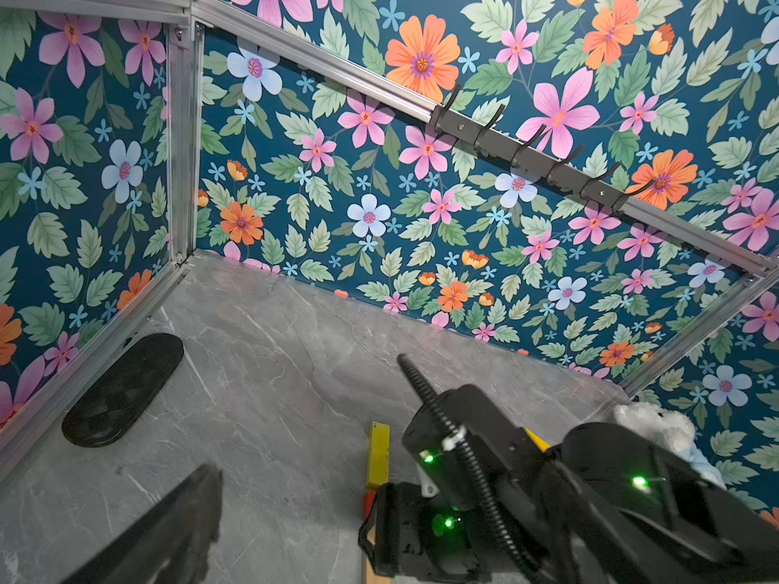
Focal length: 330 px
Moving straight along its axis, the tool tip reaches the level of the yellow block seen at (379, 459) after 25.8 cm.
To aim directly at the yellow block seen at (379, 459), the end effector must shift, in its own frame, down.
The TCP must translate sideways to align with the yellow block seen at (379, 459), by 1.2 cm to the left.
